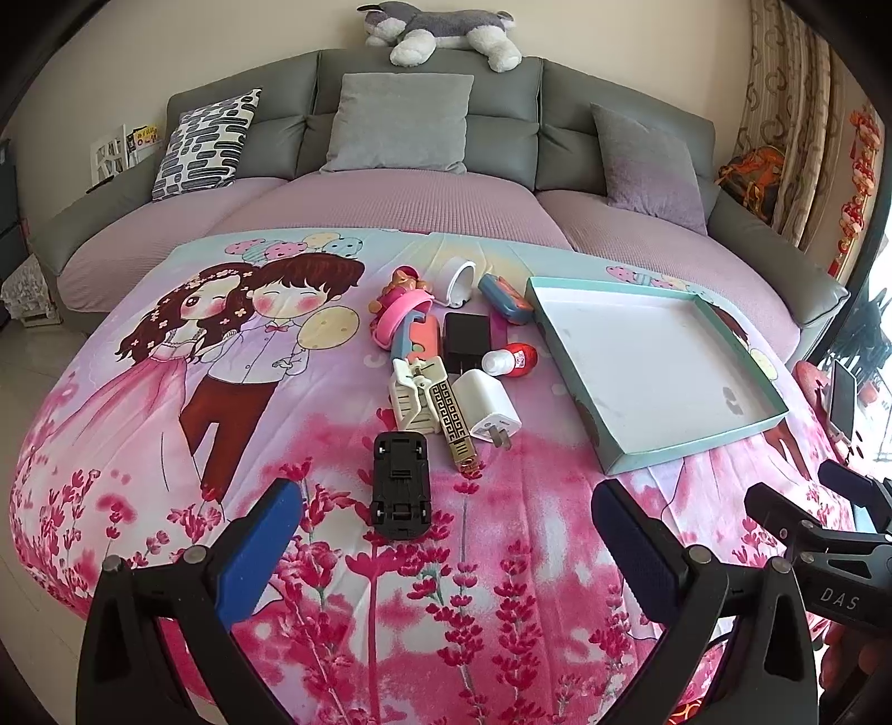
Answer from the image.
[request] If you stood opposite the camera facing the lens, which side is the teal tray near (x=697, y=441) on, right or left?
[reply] Left
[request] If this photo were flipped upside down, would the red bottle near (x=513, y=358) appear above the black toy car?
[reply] No
